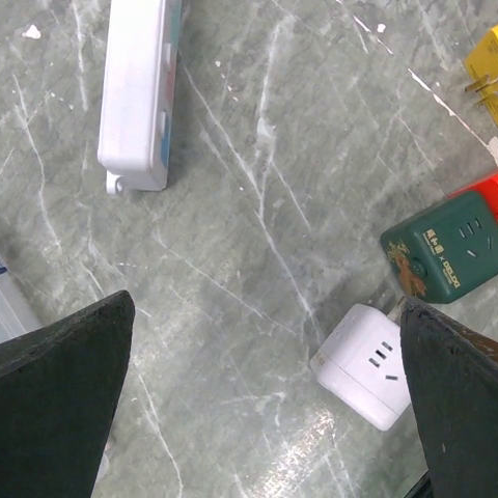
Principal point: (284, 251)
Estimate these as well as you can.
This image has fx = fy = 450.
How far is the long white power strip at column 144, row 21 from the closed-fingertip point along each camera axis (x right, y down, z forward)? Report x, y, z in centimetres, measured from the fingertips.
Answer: (-7.3, -14.8, 10.2)
